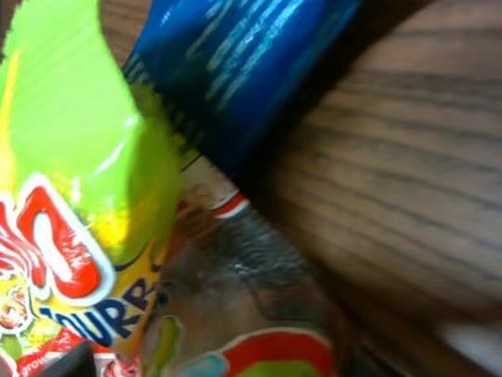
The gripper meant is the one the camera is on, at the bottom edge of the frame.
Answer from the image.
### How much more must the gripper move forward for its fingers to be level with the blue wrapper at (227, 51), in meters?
0.018

